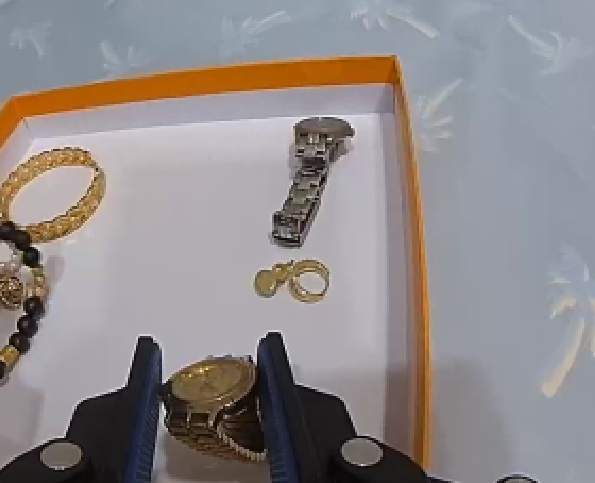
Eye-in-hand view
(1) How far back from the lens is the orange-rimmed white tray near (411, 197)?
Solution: 17.9 cm
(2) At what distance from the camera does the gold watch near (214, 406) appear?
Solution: 11.4 cm
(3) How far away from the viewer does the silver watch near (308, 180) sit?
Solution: 21.2 cm
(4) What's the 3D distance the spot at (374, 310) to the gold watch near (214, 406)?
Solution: 7.8 cm
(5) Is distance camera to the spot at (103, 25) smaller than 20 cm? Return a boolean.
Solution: false
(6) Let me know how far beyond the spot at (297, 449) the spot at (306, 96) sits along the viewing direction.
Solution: 15.9 cm
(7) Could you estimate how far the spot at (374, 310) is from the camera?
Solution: 17.7 cm
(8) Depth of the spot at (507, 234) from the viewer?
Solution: 19.2 cm
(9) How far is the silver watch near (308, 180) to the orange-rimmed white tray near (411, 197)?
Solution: 4.9 cm
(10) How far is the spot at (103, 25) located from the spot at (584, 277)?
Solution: 33.9 cm
